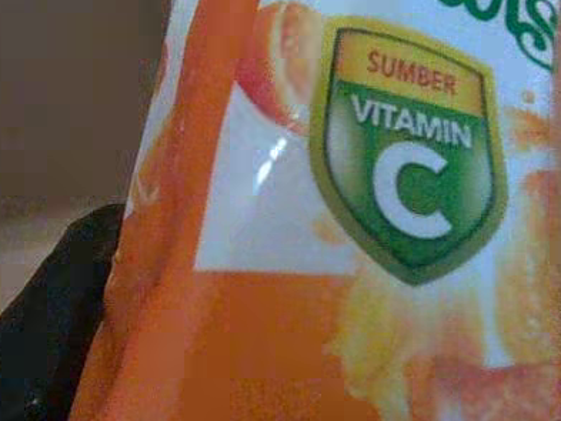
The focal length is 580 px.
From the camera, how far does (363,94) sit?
0.206 feet

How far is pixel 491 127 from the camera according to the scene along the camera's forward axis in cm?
6.7

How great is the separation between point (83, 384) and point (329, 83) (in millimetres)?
42

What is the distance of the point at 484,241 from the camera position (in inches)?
2.59

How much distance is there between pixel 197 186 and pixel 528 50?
43 millimetres

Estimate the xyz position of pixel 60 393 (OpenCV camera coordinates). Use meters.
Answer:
(-0.023, 0.019, 0.062)

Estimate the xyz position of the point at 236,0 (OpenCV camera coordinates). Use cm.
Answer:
(-0.5, -2.4, 6.5)

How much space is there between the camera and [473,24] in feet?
0.224

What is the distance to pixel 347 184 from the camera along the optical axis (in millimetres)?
62

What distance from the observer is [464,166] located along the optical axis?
66mm

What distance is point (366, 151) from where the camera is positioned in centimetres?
6.3

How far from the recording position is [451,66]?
0.066 meters

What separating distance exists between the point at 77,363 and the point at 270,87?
0.037 m

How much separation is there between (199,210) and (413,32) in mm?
31

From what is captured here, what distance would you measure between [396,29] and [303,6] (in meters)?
0.011

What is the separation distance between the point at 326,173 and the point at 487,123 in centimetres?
2.0

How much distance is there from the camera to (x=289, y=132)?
6.1 cm

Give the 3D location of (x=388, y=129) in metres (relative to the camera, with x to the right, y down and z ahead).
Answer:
(0.012, -0.009, 0.063)
